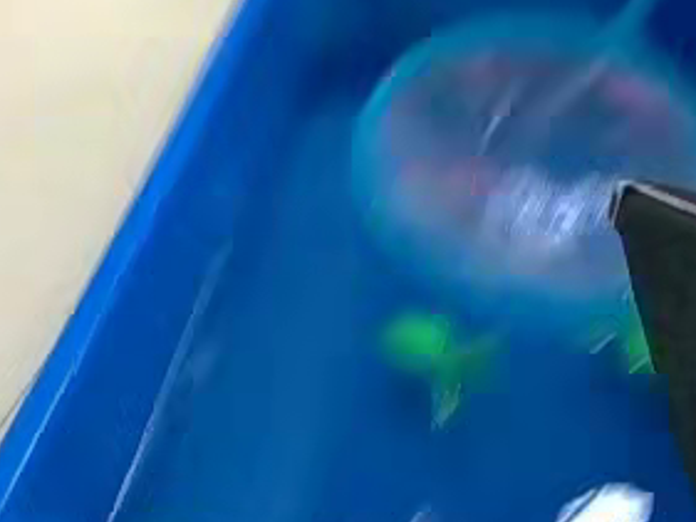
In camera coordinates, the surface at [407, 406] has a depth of 30.7cm.
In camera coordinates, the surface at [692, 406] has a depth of 9.0cm.
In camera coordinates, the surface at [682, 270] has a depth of 9.1cm.
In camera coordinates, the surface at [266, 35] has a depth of 36.6cm.
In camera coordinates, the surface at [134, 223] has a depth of 28.7cm.
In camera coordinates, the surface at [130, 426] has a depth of 29.1cm.
